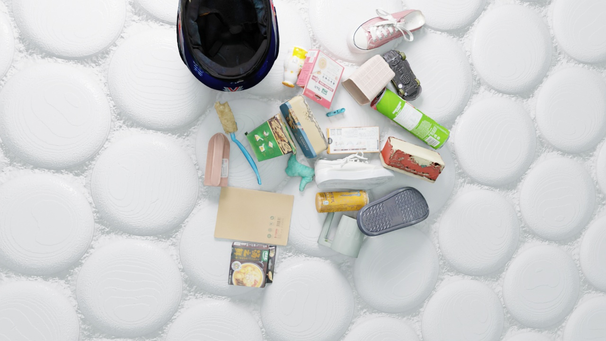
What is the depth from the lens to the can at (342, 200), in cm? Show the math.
Edge pixels: (315, 202), (368, 200)
True size across the view ≈ 15.2 cm
Size in pixels = √((368 − 315)² + (202 − 200)²) = 53 px
Focal length ≈ 430 px
Depth = focal length × true size / size in pixels = 430 × 15.2 / 53 = 123.3 cm
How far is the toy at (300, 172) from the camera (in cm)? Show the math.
Edge pixels: (288, 160), (312, 180)
True size across the view ≈ 9.0 cm
Size in pixels = √((312 − 288)² + (180 − 160)²) = 31 px
Depth = focal length × true size / size in pixels = 430 × 9.0 / 31 = 124.8 cm
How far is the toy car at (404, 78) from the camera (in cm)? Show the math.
Edge pixels: (388, 50), (415, 99)
True size across the view ≈ 15.9 cm
Size in pixels = √((415 − 388)² + (99 − 50)²) = 56 px
Depth = focal length × true size / size in pixels = 430 × 15.9 / 56 = 122.1 cm
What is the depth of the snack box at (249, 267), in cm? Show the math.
Edge pixels: (230, 262), (274, 266)
True size across the view ≈ 12.6 cm
Size in pixels = √((274 − 230)² + (266 − 262)²) = 44 px
Depth = focal length × true size / size in pixels = 430 × 12.6 / 44 = 123.1 cm
